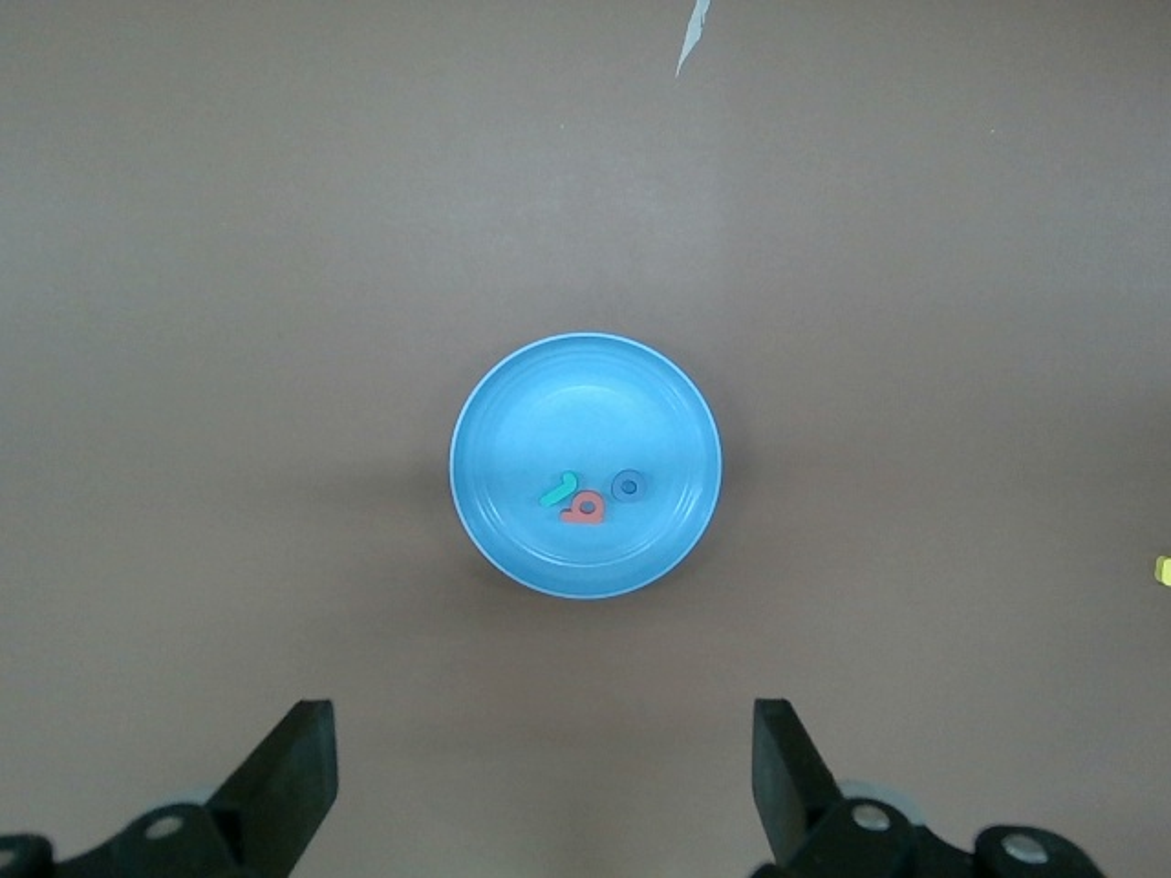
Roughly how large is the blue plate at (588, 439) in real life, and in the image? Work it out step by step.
Real size: about 19.6 cm
Edges: (451, 465), (719, 465)
Size in pixels = 719 - 451 = 268 px
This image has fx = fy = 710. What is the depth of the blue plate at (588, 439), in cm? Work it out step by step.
Depth = focal length * real size / size in pixels = 710 * 19.6 / 268 = 51.9 cm
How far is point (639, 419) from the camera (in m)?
0.528
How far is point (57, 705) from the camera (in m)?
0.554
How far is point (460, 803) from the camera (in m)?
0.581
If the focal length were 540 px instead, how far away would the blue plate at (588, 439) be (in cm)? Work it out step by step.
Depth = focal length * real size / size in pixels = 540 * 19.6 / 268 = 39.5 cm
